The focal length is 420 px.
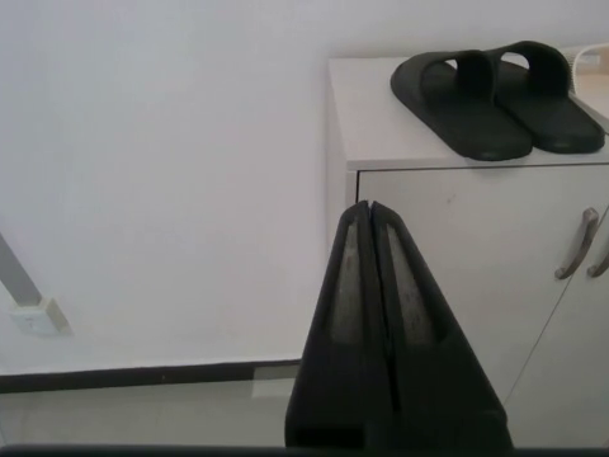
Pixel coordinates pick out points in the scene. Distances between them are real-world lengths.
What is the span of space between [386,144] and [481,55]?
136mm

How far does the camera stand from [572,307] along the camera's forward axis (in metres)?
0.44

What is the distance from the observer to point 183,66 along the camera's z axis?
529 millimetres

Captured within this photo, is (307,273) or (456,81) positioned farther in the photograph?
(307,273)

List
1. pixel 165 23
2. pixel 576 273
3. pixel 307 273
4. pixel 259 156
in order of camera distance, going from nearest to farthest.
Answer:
pixel 576 273 → pixel 165 23 → pixel 259 156 → pixel 307 273

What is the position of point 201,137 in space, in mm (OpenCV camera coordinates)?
(-143, -126, 585)

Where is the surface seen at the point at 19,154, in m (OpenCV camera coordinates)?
(-0.390, -0.102, 0.591)

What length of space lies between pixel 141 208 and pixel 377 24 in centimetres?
43.2

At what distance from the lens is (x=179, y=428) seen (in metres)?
0.86

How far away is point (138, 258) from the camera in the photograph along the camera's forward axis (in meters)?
0.71

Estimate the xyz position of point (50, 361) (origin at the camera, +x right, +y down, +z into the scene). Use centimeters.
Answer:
(-51.8, 27.2, 86.8)

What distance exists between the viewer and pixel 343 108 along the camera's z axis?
38.2cm

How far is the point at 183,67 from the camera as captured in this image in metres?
0.53

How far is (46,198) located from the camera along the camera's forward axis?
25.00 inches

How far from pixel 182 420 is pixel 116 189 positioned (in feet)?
1.71

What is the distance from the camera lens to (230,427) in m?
0.86

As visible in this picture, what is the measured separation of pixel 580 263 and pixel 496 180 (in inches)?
5.59

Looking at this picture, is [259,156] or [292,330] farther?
[292,330]

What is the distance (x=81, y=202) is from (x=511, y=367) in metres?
0.66

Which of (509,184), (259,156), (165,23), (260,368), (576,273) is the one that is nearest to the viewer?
(509,184)

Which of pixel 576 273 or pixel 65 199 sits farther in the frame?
pixel 65 199

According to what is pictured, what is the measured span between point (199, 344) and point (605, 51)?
0.81 meters

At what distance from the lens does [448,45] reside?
522 mm
